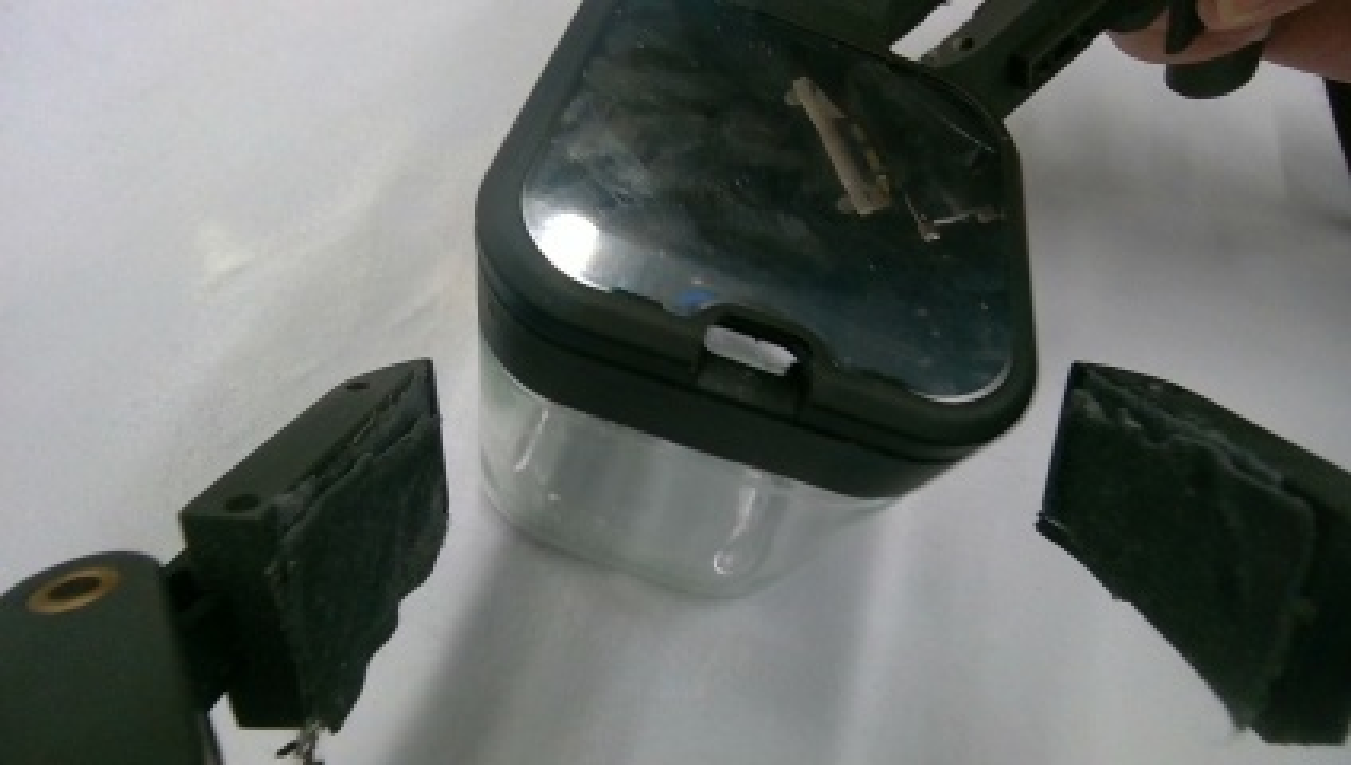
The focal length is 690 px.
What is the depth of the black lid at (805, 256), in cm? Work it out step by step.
True size ~ 6.9 cm
Opposite edges: (500, 157), (1030, 330)
Size in pixels = sqrt((1030 - 500)**2 + (330 - 157)**2) = 558 px
Distance from the camera = focal length * true size / size in pixels = 690 * 6.9 / 558 = 8.5 cm
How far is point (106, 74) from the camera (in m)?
0.185
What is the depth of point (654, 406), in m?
0.083
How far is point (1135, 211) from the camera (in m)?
0.263
